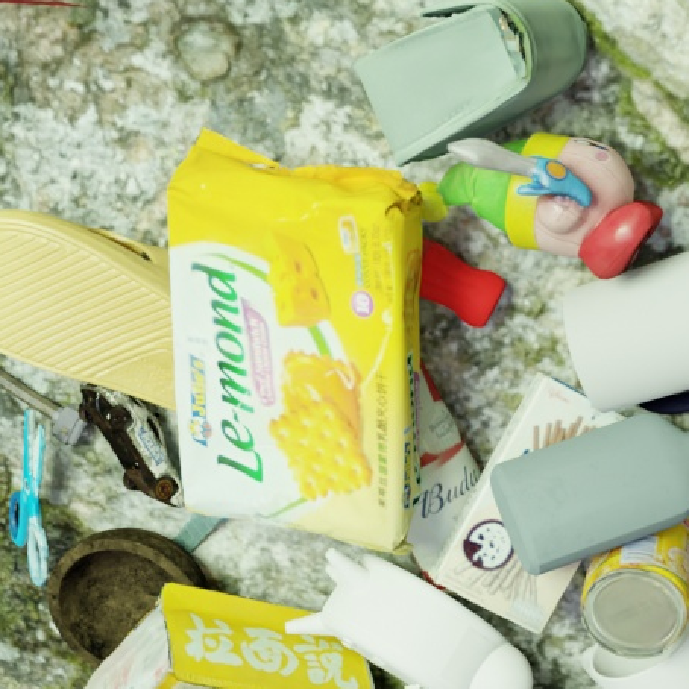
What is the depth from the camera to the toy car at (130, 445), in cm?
97.8
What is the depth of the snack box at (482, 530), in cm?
88.8
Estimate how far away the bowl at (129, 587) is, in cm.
102.4
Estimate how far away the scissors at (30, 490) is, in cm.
101.0
